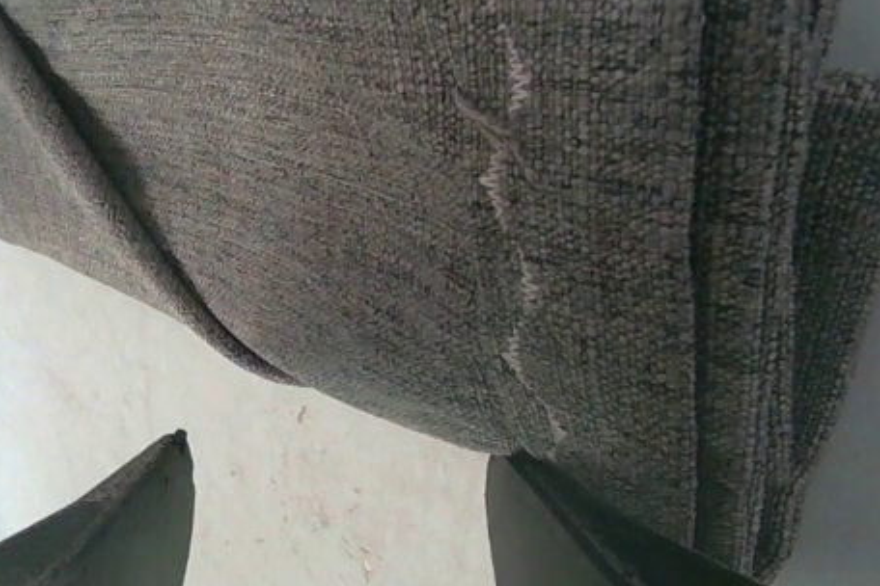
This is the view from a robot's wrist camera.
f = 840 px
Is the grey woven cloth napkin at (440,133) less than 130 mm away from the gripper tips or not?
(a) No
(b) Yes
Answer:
b
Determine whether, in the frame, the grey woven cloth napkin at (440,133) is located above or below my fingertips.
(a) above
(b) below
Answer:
a
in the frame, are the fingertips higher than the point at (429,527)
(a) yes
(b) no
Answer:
a
